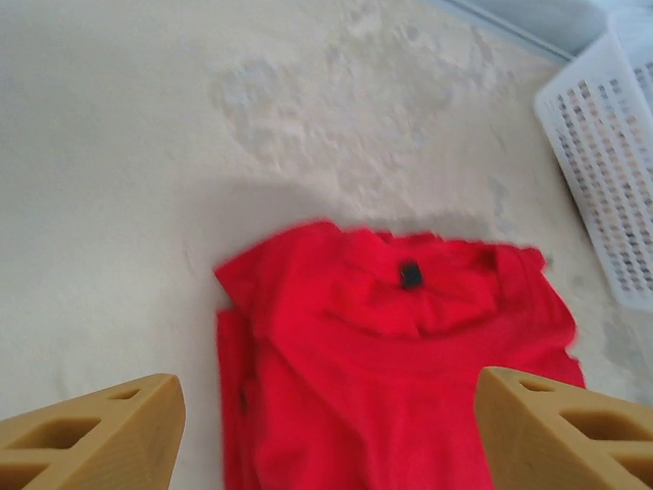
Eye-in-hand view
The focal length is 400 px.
Input: What's the camera depth reading for the small dark tag @ (409, 274) in millimeters? Spell it out.
Output: two hundred fifty-two millimetres
Input: Can you tell me which is farther away, the spot at (252, 115) or the spot at (394, 206)?
Output: the spot at (394, 206)
Input: Relative to the camera, is the spot at (592, 243) farther off than the spot at (185, 464)? Write 1 for yes and 0 for no.
Output: 1
Input: Distance of the spot at (355, 391) from the lens in millimeters? Spell it out.
Output: one hundred ninety-one millimetres
Input: Is the spot at (441, 461) less than 100 millimetres away from where the picture was taken? Write 1 for yes and 0 for no.
Output: 0
Input: how far away is the spot at (277, 141) from the camera in this shot
In millimeters, please. Spell it out.
Output: two hundred fifty-three millimetres
